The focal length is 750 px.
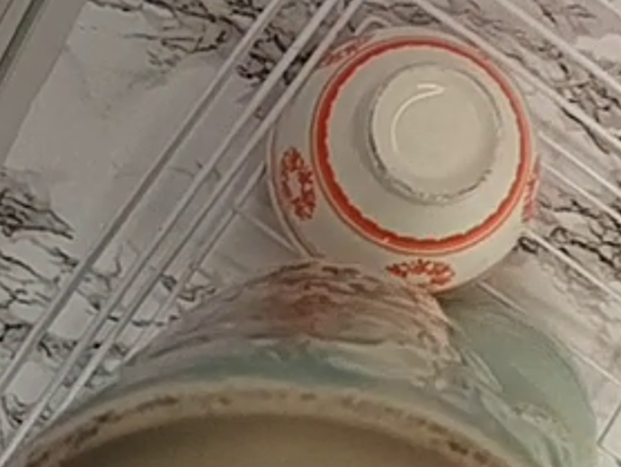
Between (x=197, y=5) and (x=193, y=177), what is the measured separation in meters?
0.081

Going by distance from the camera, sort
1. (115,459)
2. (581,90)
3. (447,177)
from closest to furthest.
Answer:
(115,459) → (447,177) → (581,90)

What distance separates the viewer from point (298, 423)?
0.073m

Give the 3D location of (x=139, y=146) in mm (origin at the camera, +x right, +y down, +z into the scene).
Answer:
(-76, -38, 328)

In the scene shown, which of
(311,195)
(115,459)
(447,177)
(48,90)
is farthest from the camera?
(48,90)

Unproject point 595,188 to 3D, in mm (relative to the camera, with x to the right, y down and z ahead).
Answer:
(137, -19, 345)

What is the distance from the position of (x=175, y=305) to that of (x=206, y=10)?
13.5 cm

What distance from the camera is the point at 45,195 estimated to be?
323 millimetres

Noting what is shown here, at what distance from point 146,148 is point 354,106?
0.360 feet

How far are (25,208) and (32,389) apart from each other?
0.081 meters

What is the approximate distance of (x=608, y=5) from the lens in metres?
0.355

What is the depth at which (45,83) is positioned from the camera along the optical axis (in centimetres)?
32.8

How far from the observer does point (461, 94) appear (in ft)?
0.833

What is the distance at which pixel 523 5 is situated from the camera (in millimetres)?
351

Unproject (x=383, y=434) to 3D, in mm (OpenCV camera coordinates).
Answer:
(7, 20, 73)

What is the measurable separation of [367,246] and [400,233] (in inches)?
0.53

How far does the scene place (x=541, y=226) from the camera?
34.1cm

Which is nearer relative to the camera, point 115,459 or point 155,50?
point 115,459

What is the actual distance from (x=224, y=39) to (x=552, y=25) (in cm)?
16.2

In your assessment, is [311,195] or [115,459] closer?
[115,459]

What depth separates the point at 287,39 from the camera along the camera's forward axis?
1.111 feet

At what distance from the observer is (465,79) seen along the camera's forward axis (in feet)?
0.831

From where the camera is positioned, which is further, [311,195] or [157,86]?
[157,86]
